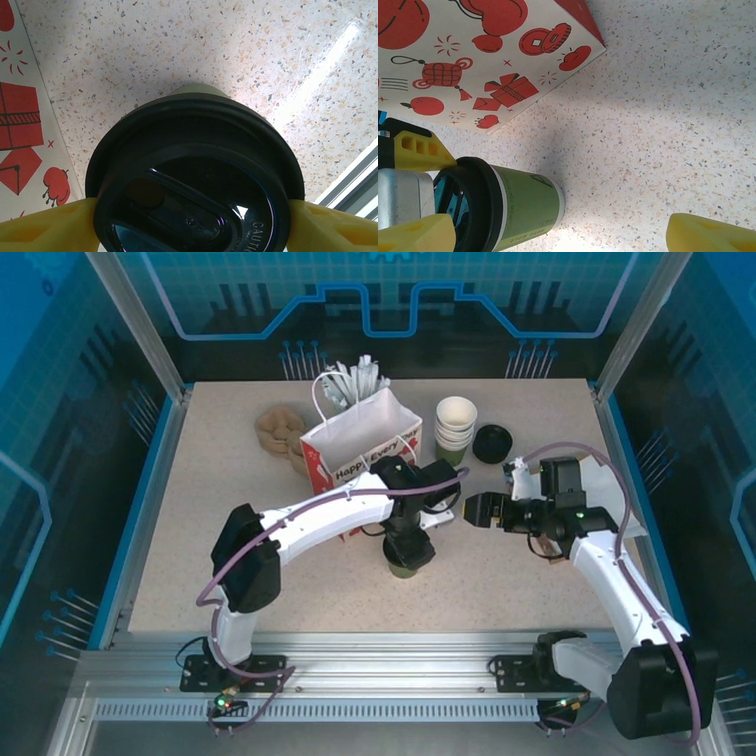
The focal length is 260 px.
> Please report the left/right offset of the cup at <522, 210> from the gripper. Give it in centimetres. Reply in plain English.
3.0 centimetres to the left or so.
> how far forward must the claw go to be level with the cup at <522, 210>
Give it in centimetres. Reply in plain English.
Looks like 9.6 centimetres.
